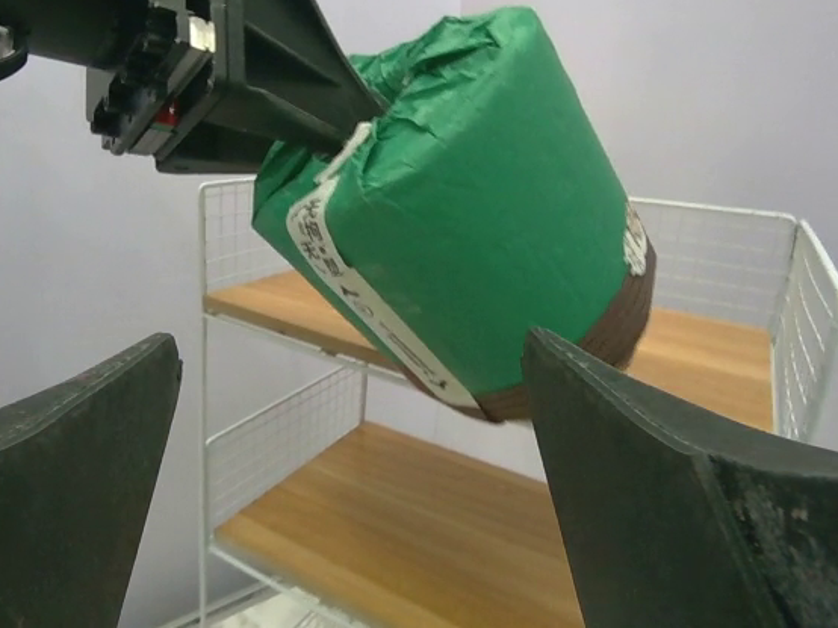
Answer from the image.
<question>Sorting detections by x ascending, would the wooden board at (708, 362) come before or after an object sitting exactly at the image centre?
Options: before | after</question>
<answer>after</answer>
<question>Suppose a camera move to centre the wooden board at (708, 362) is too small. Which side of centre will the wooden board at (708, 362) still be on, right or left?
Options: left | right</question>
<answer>right</answer>
